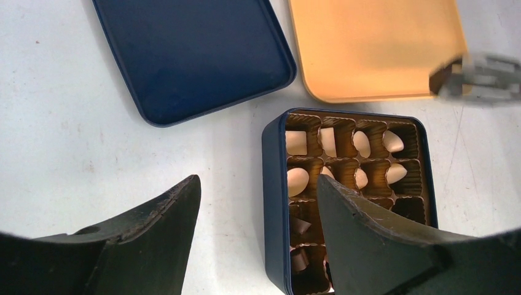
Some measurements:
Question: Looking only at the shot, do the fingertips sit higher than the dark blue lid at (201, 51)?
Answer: no

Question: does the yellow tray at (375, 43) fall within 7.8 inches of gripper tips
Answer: no

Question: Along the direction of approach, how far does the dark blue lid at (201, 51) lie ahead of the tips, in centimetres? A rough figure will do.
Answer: about 19 centimetres

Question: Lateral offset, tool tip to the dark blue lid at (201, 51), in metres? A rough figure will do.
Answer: left: 0.06 metres

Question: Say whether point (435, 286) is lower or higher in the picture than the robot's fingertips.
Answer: lower

